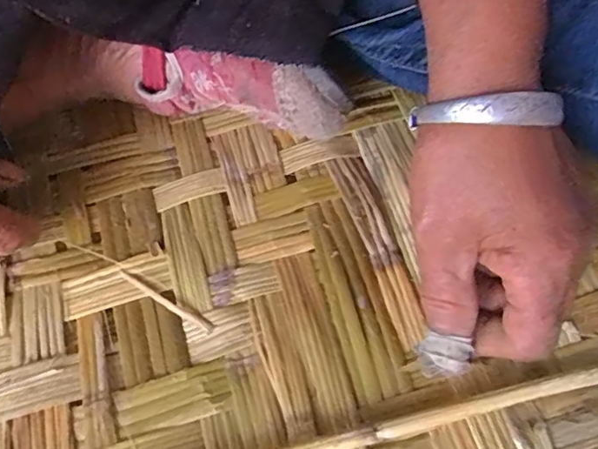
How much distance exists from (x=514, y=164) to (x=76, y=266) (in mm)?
222

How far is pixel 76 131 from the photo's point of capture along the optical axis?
13.84 inches

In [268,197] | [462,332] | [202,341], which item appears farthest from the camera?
[268,197]

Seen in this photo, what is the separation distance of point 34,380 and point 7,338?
0.029 m

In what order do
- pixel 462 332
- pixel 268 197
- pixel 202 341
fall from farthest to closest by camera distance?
1. pixel 268 197
2. pixel 202 341
3. pixel 462 332

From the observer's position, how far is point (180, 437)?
260 millimetres

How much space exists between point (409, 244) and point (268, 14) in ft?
0.451

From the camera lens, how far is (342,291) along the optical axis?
295mm

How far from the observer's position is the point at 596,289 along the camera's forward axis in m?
0.304

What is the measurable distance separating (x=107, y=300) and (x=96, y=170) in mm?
83

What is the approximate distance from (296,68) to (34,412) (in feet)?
0.662

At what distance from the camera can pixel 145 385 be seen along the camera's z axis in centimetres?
27.2

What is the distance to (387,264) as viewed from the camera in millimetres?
300

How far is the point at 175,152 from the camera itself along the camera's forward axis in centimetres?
34.3

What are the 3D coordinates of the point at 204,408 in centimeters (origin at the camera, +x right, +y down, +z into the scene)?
(-4.3, 8.4, 26.5)

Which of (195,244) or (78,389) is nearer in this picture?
(78,389)

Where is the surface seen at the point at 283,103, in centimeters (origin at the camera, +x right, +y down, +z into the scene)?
(-0.7, -5.9, 28.4)

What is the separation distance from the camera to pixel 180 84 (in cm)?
30.7

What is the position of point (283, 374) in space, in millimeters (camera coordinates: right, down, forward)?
(-7, 69, 269)

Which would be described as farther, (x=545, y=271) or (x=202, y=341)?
(x=202, y=341)

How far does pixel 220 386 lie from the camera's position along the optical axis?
10.58 inches

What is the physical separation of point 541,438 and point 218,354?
15.3 centimetres

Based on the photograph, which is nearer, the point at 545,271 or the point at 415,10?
the point at 545,271
